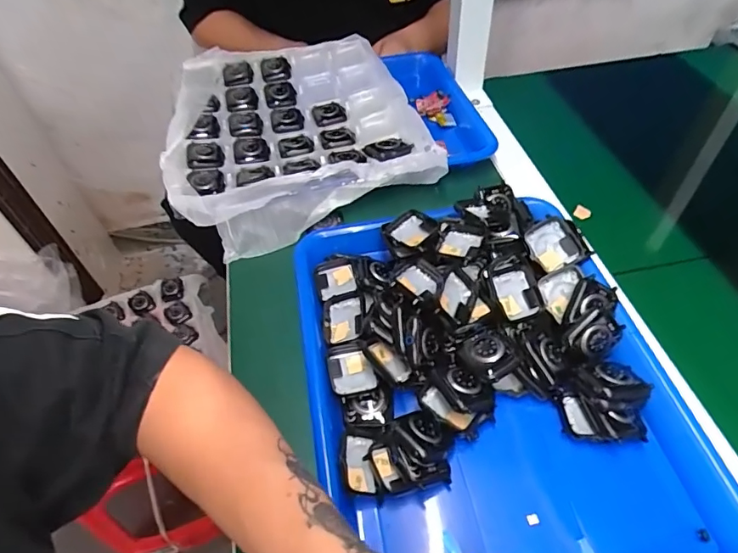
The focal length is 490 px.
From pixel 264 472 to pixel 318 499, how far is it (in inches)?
1.34

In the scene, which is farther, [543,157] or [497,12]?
[497,12]

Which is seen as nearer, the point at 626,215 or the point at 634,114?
the point at 634,114

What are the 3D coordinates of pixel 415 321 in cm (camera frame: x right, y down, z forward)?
(3.5, 3.3, 36.2)

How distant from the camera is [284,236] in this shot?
1.586 ft

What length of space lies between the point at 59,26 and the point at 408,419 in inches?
46.56

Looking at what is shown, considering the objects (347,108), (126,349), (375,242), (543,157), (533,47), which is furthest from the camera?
(533,47)

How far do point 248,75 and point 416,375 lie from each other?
468 millimetres

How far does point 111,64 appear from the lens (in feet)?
3.592

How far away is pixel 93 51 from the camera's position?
1072mm

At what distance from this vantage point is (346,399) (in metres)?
0.354

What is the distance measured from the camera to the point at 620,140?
0.820 meters

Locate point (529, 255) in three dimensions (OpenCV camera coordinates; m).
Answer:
(0.130, -0.017, 0.395)

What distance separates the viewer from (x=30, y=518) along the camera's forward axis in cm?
28.7

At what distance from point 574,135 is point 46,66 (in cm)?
115.3

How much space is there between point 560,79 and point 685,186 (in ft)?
1.082

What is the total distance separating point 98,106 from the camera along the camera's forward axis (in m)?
1.189

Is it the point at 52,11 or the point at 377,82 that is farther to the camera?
the point at 52,11

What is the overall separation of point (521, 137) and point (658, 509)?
2.103ft

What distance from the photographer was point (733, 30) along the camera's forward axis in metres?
0.694

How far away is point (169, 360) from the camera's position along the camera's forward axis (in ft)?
1.098

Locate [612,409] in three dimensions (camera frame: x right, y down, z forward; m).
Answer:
(0.164, 0.090, 0.329)

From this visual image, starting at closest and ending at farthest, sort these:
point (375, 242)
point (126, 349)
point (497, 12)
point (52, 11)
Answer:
point (126, 349) < point (375, 242) < point (52, 11) < point (497, 12)
